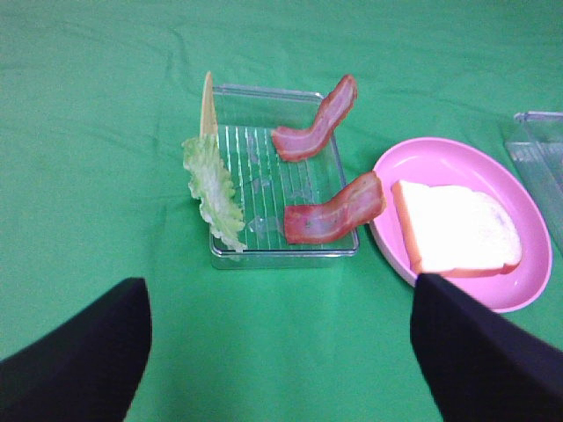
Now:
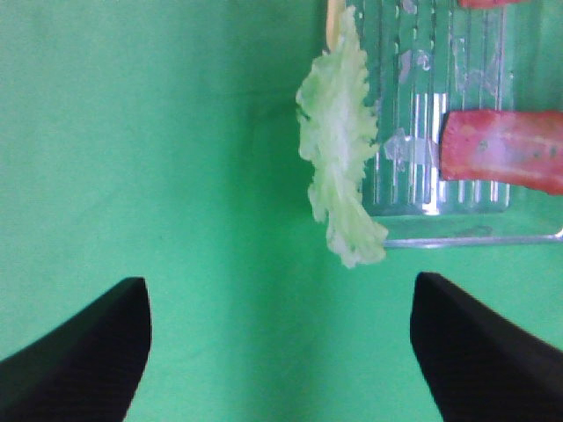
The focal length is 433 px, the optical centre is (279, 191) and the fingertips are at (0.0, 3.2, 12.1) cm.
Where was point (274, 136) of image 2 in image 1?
[179, 219]
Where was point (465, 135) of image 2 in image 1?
[296, 218]
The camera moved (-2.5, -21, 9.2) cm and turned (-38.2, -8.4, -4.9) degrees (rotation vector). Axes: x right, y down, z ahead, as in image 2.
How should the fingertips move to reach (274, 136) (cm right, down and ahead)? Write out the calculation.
Same point in image 1: (179, 219)
Lens distortion: small
Without the rotation = (179, 219) rotated by (38.2, 8.4, 4.9) degrees = (244, -112)
Parallax in y = -112 - 136 = -248 px
Pixels from centre = -112 - 191 = -303 px
Depth = (focal length * move down - pixels from centre * move ahead) / parallax = (433 * (-21) - (-303) * 9.2) / (-248) = (-9093 - (-2787.6)) / (-248) = -6305.4 / (-248) = 25.4 cm
Right of the camera = (x - centre x) * depth / focal length = (274 - 279) * 25.4 / 433 = -0.3 cm
Down from the camera = (y - centre y) * depth / focal length = (136 - 191) * 25.4 / 433 = -3.2 cm
From the fingertips = (right, down, depth) - fingertips = (-0.3, -3.2, 25.4) - (0.0, 3.2, 12.1) = (-0.3, -6.4, 13.3) cm
Between the fingers? no
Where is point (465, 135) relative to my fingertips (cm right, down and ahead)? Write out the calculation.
Same point in image 1: (296, 218)
Lens distortion: small
Without the rotation = (296, 218) rotated by (38.2, 8.4, 4.9) degrees = (386, -106)
Parallax in y = -106 - 135 = -241 px
Pixels from centre = -106 - 191 = -297 px
Depth = (focal length * move down - pixels from centre * move ahead) / parallax = (433 * (-21) - (-297) * 9.2) / (-241) = (-9093 - (-2732.4)) / (-241) = -6360.6 / (-241) = 26.4 cm
Right of the camera = (x - centre x) * depth / focal length = (465 - 279) * 26.4 / 433 = 11.3 cm
Down from the camera = (y - centre y) * depth / focal length = (135 - 191) * 26.4 / 433 = -3.4 cm
From the fingertips = (right, down, depth) - fingertips = (11.3, -3.4, 26.4) - (0.0, 3.2, 12.1) = (11.3, -6.6, 14.3) cm
Between the fingers? no
